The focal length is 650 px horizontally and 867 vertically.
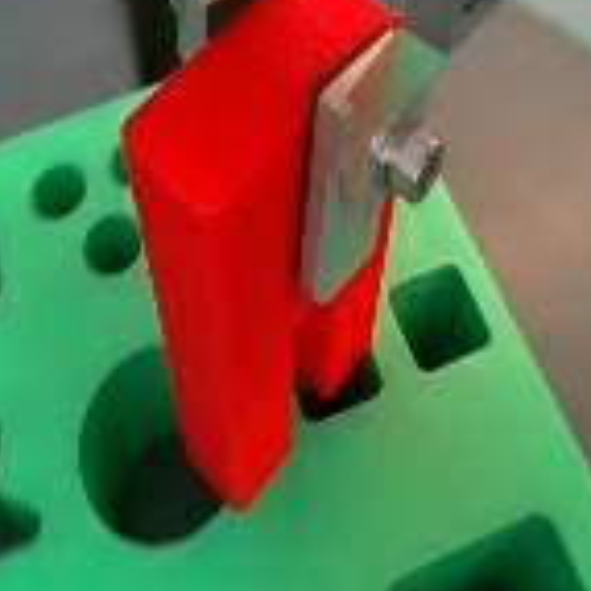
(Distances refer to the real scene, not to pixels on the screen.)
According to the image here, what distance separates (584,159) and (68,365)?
24.5 centimetres

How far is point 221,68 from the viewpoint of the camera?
122 mm

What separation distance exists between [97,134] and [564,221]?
204mm

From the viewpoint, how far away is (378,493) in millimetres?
191

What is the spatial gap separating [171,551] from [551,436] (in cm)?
11.7

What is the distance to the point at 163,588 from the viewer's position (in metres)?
0.177

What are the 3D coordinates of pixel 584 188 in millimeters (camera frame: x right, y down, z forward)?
(131, -36, 308)

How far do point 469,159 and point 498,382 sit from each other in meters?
0.129

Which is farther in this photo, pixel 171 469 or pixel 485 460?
pixel 171 469

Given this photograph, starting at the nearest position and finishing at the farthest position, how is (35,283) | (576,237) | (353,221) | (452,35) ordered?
(452,35), (353,221), (35,283), (576,237)

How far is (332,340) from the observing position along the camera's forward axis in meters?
0.184

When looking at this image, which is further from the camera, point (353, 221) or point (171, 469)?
point (171, 469)

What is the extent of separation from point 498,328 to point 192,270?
13.0 cm

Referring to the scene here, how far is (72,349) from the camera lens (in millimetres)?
211

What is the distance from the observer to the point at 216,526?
0.608ft

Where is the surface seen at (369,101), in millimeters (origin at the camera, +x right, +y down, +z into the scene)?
(13, -25, 114)

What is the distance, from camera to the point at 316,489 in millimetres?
191

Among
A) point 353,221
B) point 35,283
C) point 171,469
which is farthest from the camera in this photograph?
point 171,469

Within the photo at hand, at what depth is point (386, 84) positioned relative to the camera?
115 mm

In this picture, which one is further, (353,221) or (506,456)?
(506,456)

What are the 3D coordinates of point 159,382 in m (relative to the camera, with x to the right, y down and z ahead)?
(-0.048, 0.023, 0.225)

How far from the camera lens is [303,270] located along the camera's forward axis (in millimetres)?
135

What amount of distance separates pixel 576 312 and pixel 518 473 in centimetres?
10.4
